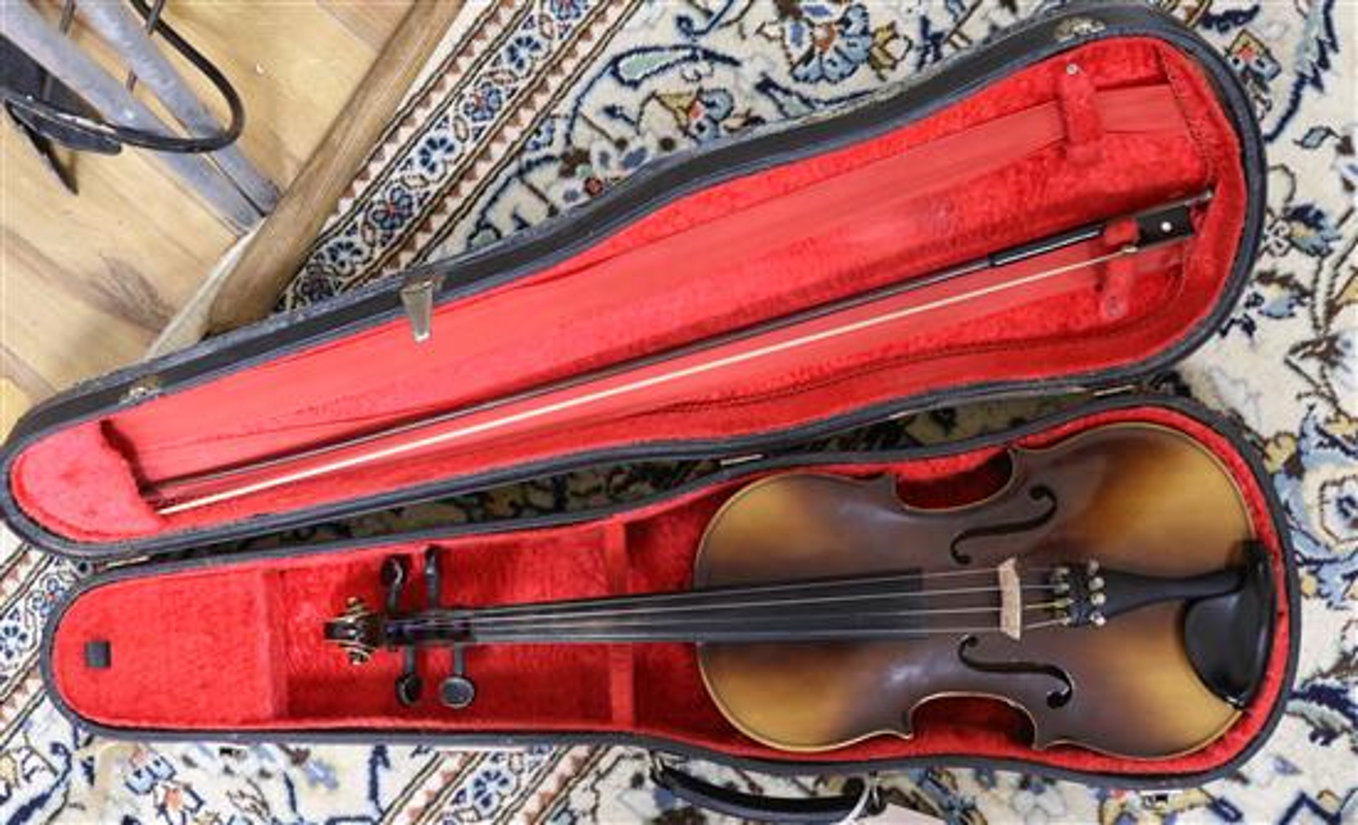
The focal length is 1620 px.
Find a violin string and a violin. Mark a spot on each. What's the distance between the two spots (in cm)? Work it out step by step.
Violin string: at (744, 623), depth ≈ 97.6 cm
Violin: at (939, 603), depth ≈ 97.9 cm
Offset in the image plane ≈ 11.9 cm
Depth offset = 97.9 - 97.6 = 0.3 cm
Total distance = sqrt(offset in the image plane^2 + depth offset^2) = sqrt(11.9^2 + 0.3^2) = 11.9 cm
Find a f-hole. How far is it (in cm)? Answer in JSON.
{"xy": [1020, 668], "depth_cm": 98.1}
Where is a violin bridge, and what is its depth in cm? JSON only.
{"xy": [1011, 598], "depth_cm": 96.7}
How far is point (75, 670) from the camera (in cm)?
106.1
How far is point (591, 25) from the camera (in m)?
1.110
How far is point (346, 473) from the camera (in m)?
1.015
